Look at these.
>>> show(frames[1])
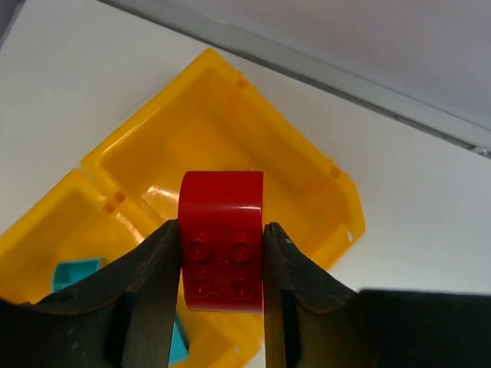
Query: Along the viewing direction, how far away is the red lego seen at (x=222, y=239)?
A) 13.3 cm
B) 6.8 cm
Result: A
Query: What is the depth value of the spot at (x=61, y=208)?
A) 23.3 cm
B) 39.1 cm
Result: A
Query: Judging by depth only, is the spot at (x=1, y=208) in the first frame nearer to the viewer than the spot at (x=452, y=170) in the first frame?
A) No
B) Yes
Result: B
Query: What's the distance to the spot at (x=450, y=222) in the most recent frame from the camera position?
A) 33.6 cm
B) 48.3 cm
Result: A
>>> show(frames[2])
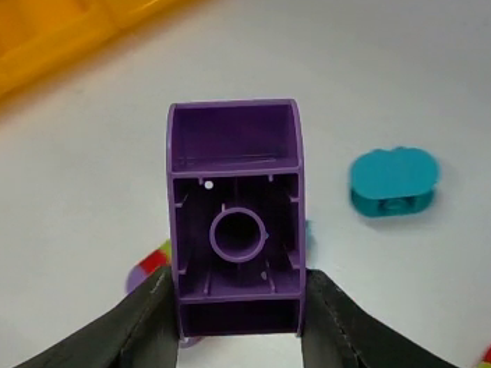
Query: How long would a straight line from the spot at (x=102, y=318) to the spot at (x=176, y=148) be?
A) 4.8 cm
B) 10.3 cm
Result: A
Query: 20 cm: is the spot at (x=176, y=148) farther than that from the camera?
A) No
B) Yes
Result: A
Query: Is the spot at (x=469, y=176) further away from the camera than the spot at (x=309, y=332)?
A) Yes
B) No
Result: A
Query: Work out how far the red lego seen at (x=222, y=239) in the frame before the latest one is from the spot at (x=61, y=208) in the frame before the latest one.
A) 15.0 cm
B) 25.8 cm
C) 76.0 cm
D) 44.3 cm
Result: A
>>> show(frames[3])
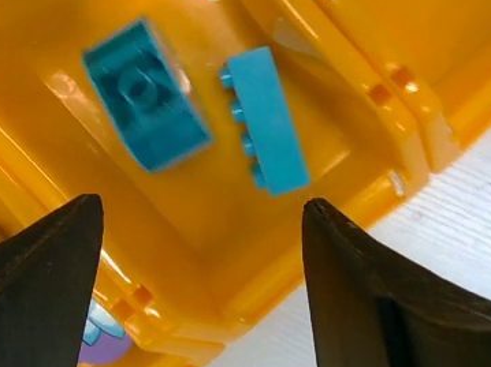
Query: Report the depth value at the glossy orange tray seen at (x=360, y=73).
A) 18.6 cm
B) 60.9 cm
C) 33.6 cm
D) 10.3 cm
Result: A
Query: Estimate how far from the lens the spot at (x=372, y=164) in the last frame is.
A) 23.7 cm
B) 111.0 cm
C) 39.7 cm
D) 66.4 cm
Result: A
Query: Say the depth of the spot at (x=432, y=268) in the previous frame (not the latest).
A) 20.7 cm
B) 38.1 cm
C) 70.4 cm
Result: B
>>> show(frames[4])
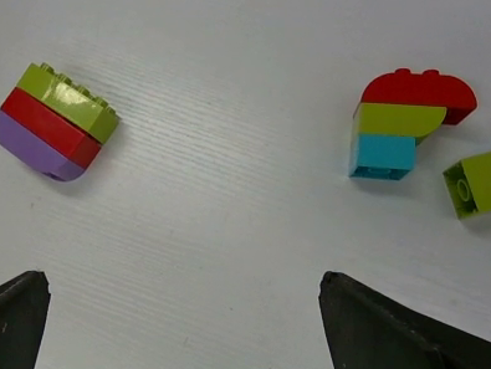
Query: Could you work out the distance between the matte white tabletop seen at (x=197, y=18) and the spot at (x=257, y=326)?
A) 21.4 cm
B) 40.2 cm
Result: A
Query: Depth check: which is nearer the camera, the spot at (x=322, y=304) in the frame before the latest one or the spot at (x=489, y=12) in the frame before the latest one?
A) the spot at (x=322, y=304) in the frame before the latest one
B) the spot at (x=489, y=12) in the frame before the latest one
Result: A
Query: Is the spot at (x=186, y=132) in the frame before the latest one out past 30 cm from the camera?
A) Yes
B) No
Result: B
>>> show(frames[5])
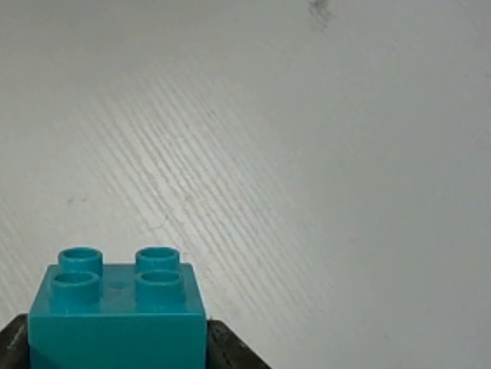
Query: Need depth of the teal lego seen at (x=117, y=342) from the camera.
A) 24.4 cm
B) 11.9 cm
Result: B
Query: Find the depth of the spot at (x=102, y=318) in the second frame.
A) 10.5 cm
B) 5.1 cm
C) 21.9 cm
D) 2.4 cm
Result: A
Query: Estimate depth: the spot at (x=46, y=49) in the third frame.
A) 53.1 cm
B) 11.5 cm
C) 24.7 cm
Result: C
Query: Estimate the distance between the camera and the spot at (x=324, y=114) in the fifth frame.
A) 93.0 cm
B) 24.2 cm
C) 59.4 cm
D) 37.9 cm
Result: D
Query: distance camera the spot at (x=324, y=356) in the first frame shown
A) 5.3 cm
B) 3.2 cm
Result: A
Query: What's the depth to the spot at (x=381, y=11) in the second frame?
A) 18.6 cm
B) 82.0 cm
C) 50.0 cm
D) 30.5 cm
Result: C
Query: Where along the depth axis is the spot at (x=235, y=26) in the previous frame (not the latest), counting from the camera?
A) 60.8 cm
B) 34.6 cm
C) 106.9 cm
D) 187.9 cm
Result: B
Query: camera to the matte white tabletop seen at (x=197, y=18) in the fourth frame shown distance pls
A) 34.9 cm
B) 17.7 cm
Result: A
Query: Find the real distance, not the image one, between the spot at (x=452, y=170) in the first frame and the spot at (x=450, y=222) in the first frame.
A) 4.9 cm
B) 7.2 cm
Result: A
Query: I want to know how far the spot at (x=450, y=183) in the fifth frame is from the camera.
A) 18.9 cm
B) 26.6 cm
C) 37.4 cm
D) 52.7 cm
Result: C
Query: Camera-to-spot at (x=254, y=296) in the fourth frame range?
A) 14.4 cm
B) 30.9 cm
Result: B
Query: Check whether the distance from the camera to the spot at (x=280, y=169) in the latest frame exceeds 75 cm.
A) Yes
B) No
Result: B
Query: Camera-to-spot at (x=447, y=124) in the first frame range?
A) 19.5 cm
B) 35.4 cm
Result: B
